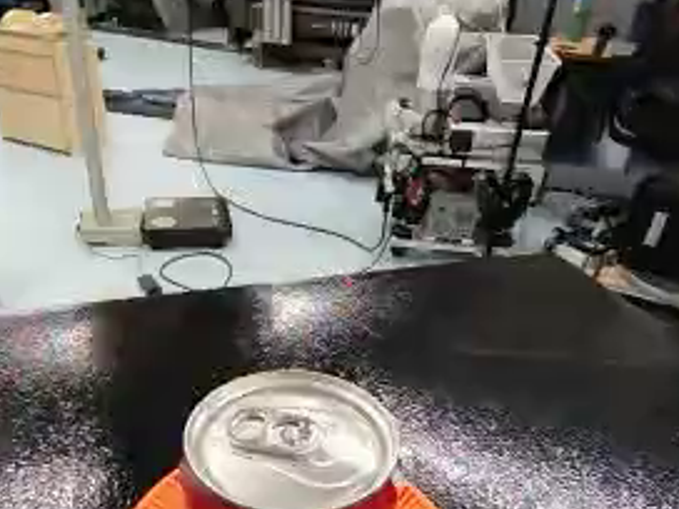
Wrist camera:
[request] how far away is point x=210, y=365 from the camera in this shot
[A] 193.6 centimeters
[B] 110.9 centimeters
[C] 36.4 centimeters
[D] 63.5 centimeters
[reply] [C]
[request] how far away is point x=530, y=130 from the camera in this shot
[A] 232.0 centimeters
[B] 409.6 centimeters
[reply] [A]
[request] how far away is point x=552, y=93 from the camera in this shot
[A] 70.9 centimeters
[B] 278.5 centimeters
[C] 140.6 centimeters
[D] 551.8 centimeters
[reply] [B]
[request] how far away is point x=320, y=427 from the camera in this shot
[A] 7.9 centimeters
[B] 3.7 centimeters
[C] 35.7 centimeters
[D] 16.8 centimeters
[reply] [D]
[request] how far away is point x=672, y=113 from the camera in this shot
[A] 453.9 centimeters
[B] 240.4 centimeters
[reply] [B]
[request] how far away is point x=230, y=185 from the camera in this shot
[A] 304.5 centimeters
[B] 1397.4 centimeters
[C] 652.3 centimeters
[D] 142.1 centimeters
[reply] [A]
